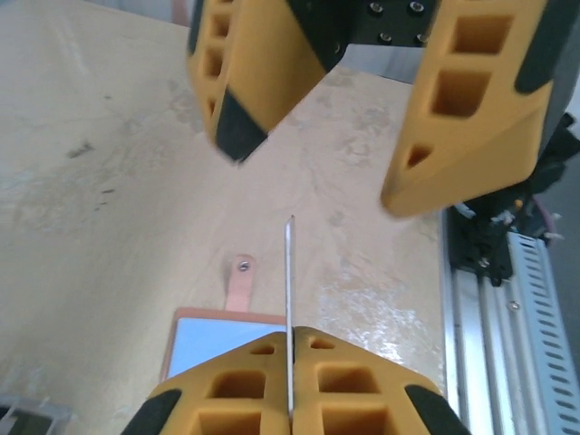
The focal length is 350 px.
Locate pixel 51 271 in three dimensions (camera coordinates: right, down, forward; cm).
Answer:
(-21.9, 5.2, 32.5)

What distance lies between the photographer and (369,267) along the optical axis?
1.234ft

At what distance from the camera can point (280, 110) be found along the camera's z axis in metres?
0.14

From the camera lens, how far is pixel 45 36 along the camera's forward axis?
0.53 m

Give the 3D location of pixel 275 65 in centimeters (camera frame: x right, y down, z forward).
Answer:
(-0.4, -5.4, 12.8)

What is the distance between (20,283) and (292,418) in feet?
1.17

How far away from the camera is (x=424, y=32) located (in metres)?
0.13

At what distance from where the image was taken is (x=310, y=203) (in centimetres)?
41.6

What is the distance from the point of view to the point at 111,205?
14.80 inches

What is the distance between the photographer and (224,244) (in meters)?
0.37

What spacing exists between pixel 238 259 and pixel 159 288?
0.08 metres

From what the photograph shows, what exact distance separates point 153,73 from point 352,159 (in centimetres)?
31.6

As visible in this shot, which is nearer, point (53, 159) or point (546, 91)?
point (546, 91)

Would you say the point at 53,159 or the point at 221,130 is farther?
the point at 53,159

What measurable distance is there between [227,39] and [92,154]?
36.5 centimetres

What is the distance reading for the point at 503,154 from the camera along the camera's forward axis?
7.6cm

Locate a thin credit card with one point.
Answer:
(290,273)

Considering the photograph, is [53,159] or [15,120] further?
[15,120]
